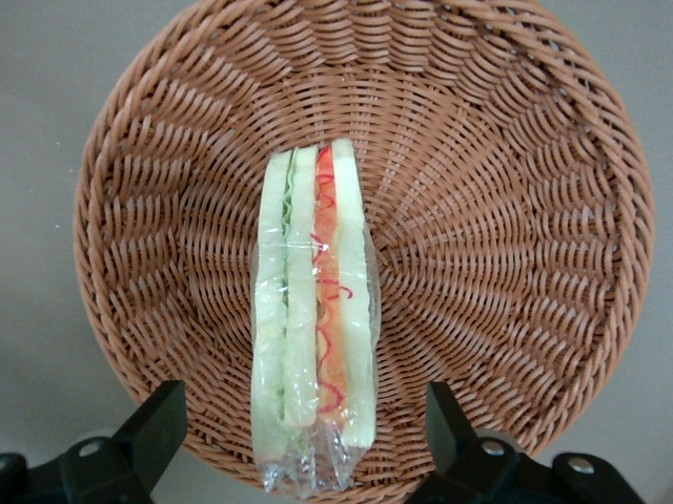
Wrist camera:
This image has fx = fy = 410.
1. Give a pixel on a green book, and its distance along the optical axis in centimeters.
This photo doesn't show any green book.
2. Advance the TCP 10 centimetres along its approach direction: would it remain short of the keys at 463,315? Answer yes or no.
I can't see the keys here.
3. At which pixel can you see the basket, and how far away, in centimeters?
505,210, 23.6 centimetres
